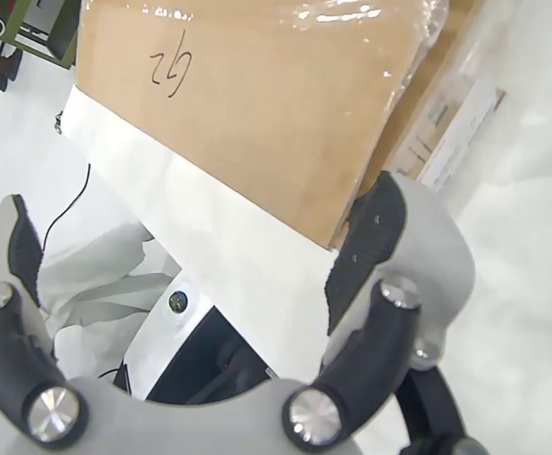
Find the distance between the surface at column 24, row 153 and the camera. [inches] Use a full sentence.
Relative to the camera, the surface at column 24, row 153 sits at a depth of 79.0 inches.
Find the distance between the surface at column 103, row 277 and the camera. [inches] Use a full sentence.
Relative to the camera, the surface at column 103, row 277 sits at a depth of 31.4 inches.
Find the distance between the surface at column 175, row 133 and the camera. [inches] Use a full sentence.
Relative to the camera, the surface at column 175, row 133 sits at a depth of 9.0 inches.
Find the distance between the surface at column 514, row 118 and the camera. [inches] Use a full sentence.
Relative to the camera, the surface at column 514, row 118 sits at a depth of 11.1 inches.
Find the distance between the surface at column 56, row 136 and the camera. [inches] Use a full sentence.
Relative to the camera, the surface at column 56, row 136 sits at a depth of 71.6 inches.
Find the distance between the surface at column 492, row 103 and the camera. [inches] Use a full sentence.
Relative to the camera, the surface at column 492, row 103 sits at a depth of 11.2 inches.
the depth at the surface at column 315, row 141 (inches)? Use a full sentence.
From the viewpoint of this photo, the surface at column 315, row 141 is 6.8 inches away.
